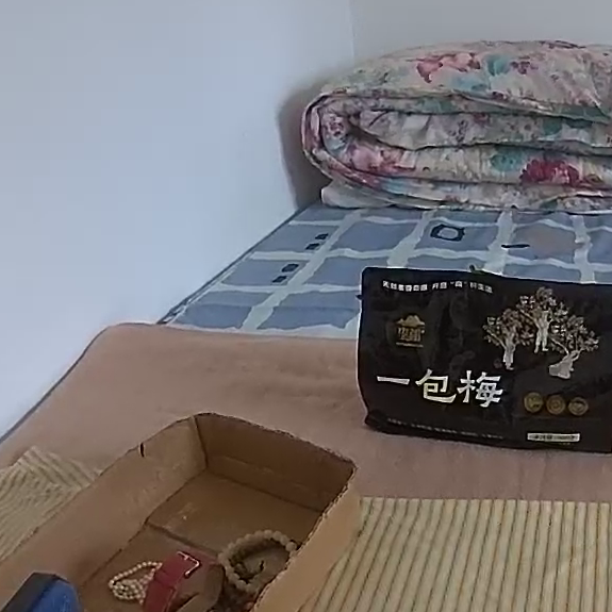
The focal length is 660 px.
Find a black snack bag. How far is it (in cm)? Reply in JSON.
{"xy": [460, 357], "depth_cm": 56.1}
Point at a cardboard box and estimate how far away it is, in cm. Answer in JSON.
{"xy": [207, 482], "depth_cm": 54.9}
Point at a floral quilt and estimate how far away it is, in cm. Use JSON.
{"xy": [531, 127], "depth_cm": 114.0}
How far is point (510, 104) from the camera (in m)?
1.11
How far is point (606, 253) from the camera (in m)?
1.00
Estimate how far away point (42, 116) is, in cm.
66.3
